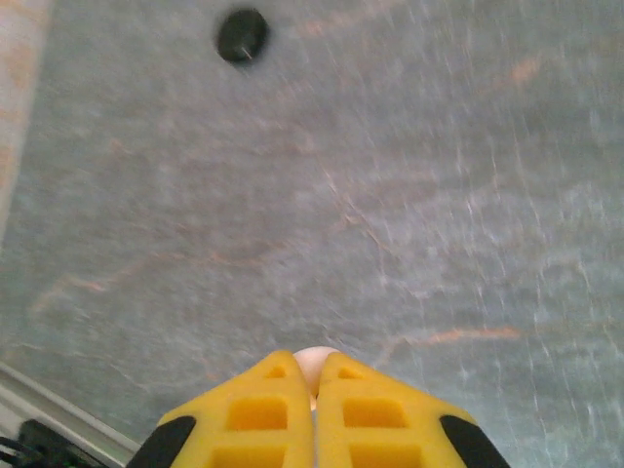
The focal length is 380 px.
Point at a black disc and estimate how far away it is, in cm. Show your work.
Pixel: (243, 36)
Edge pixels: (219, 24), (265, 47)
Apparent span = sqrt((265 - 219)^2 + (47 - 24)^2) = 51 px
Actual span: about 4.6 cm
Distance from the camera = focal length * actual span / apparent span = 380 * 4.6 / 51 = 34.3 cm
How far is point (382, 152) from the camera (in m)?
0.28
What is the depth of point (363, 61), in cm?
29.1
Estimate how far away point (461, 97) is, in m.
0.26
